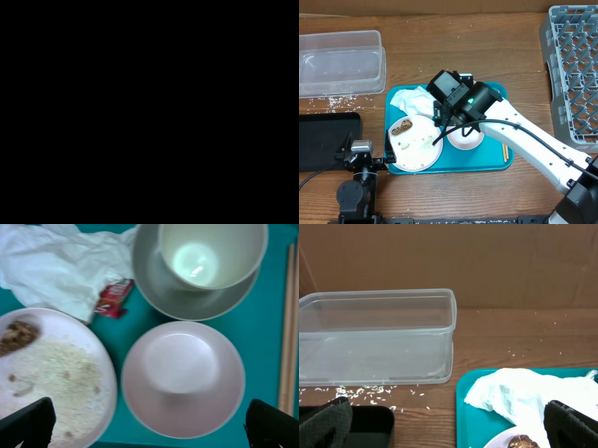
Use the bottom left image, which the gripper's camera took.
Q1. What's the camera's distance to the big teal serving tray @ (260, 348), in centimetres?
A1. 23.7 centimetres

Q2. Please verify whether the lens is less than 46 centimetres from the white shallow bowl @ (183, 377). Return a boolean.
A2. True

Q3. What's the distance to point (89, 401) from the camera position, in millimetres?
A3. 256 millimetres

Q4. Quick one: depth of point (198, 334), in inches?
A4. 9.1 inches

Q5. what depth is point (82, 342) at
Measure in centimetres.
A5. 24.9 centimetres

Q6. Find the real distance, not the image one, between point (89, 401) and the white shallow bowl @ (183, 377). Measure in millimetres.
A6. 122 millimetres

